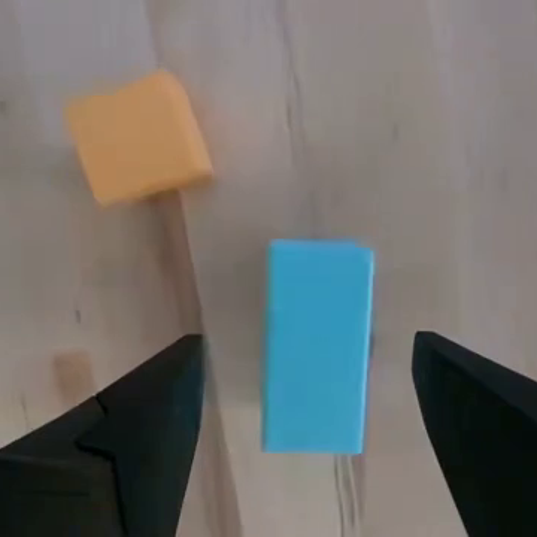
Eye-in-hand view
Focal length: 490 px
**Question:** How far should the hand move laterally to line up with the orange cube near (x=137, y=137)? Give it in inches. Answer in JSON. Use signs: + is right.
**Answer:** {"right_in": -1.8}

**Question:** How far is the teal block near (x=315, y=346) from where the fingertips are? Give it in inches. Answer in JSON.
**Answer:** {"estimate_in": 1.1}

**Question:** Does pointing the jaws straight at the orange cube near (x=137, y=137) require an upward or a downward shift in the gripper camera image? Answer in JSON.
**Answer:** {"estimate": "up"}

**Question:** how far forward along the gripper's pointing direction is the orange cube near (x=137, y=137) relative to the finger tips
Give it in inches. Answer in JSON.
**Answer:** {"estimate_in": 1.6}

